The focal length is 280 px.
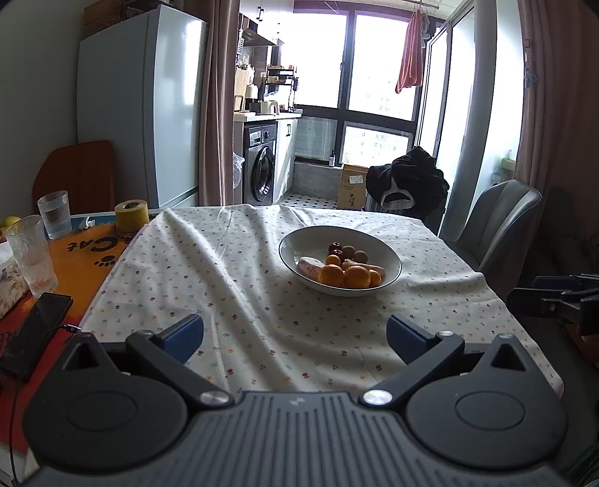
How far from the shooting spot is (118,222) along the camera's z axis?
1.737 ft

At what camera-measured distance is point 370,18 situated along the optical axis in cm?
207.2

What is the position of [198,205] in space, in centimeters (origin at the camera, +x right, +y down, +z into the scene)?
(-49.3, -22.7, 134.6)

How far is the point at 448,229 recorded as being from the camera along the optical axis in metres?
1.395

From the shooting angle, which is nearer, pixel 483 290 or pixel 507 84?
pixel 483 290

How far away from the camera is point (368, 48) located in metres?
2.244

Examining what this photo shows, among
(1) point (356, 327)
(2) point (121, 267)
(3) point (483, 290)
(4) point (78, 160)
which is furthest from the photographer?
(4) point (78, 160)

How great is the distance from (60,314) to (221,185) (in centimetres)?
119.7

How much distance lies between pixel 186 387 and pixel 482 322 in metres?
0.467

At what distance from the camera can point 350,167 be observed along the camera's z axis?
261.8 centimetres

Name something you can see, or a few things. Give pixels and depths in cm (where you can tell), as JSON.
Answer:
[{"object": "grey padded chair", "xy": [502, 221]}, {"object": "brown curtain", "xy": [217, 101], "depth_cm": 116.9}, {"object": "silver front-loading washing machine", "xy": [260, 165], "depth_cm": 198.3}, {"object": "floral-clothed worktop", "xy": [225, 270], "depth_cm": 44.5}, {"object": "tall pale-blue refrigerator", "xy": [142, 105], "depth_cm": 84.1}]

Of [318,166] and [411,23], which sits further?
[318,166]

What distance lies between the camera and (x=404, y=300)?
1.371 feet

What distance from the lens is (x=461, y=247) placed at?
1.296 metres

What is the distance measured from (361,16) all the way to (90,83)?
2.662m

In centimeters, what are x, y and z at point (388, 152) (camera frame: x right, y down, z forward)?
(101.5, -106.4, 279.4)

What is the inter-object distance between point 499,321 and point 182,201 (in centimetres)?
126.0

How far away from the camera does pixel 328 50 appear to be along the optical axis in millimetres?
2399
